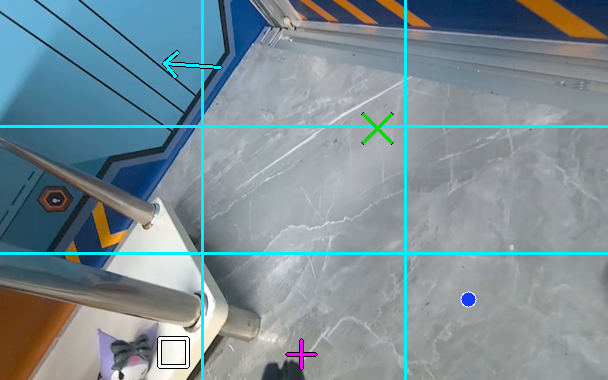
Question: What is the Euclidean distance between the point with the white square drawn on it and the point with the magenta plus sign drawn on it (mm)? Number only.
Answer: 103

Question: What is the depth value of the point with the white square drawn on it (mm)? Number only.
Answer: 262

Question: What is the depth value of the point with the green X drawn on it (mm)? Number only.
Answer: 325

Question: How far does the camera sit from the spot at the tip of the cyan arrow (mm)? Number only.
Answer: 533

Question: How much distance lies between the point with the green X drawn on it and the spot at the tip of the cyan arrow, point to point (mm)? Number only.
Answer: 390

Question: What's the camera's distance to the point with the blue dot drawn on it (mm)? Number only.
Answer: 221

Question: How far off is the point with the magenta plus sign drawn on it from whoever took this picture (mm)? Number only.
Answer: 272

